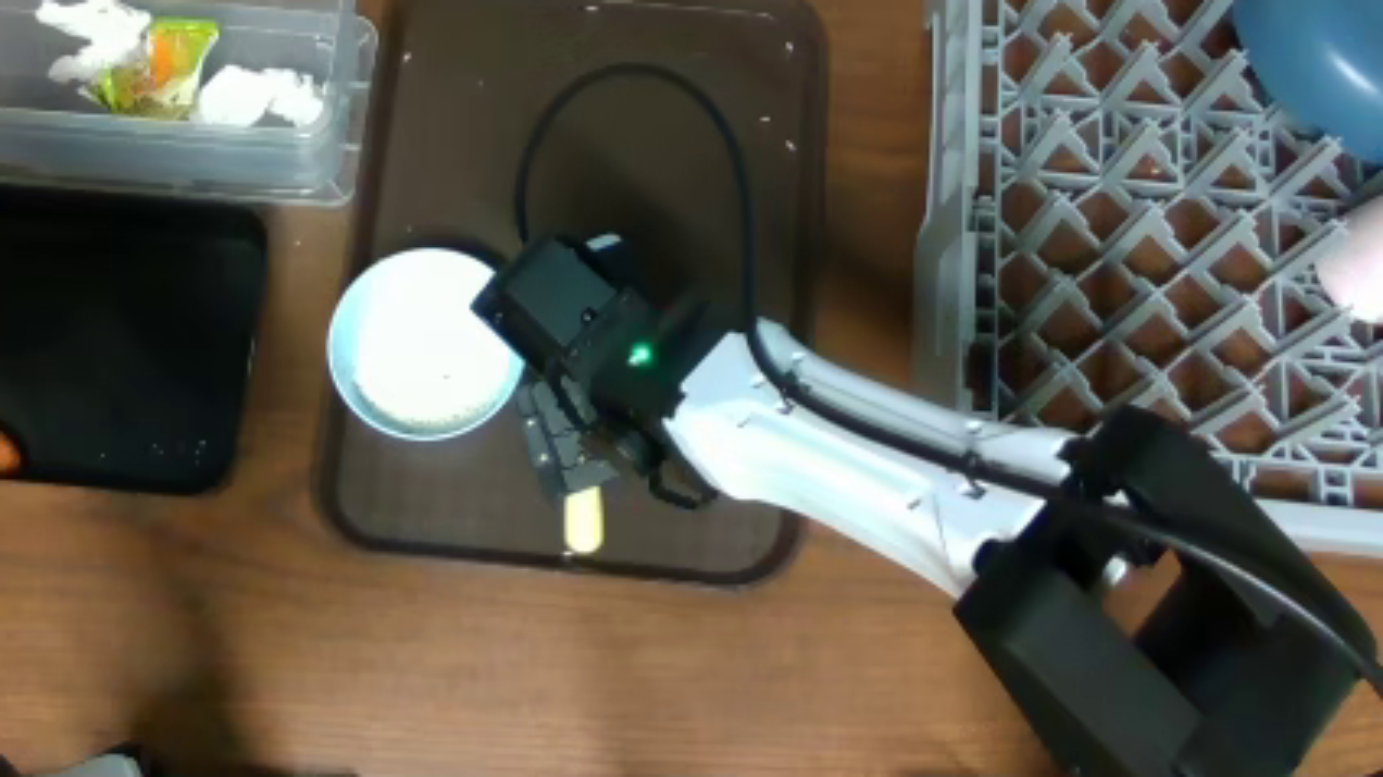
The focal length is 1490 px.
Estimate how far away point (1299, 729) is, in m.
0.463
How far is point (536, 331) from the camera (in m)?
0.720
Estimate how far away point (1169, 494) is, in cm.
46.2
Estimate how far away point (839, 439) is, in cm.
54.7
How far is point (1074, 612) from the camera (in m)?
0.450
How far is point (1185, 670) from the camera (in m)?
0.469
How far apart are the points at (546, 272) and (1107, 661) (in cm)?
32.5
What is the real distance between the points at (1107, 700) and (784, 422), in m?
0.162
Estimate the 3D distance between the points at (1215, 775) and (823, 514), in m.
0.168
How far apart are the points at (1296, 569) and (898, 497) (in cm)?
12.4
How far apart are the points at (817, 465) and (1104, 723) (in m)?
0.138
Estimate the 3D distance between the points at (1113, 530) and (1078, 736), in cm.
7.0
